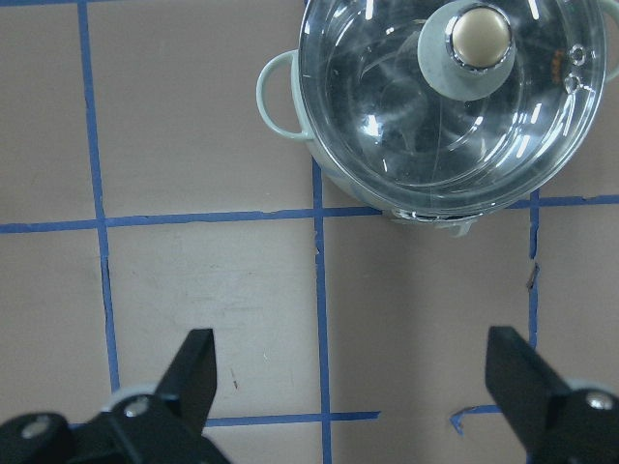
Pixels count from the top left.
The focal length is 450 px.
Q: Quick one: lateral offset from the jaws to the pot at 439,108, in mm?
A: 99 mm to the right
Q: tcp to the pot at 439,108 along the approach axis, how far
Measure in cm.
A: roughly 30 cm
